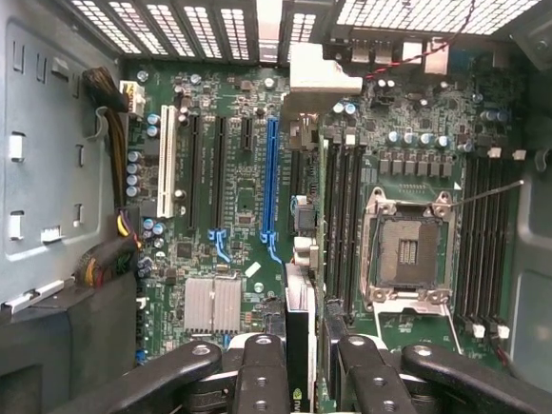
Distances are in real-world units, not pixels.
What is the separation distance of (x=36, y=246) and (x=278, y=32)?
0.189 m

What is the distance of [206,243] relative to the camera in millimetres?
304

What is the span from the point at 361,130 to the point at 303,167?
0.184 feet

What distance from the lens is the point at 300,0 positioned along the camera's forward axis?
19.2cm

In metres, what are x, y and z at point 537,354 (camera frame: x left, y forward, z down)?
(-0.199, 0.281, 0.113)

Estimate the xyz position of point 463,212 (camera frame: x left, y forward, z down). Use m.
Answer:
(-0.155, 0.307, 0.005)

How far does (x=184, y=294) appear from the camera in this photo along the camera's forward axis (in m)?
0.305

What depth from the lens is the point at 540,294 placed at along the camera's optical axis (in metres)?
0.281

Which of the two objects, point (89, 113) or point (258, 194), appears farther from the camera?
point (258, 194)

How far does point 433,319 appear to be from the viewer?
0.312 meters

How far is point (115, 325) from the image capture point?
0.246m

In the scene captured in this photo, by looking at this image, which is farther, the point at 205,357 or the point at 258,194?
the point at 258,194

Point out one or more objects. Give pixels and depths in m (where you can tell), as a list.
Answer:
- gpu (300, 336)
- motherboard (245, 209): 0.303 m
- empty CPU socket (407, 246): 0.306 m

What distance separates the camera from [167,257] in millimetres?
304

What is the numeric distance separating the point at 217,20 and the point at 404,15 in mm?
122

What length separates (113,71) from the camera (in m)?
0.282

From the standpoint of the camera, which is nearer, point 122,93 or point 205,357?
point 205,357

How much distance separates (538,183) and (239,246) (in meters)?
0.244
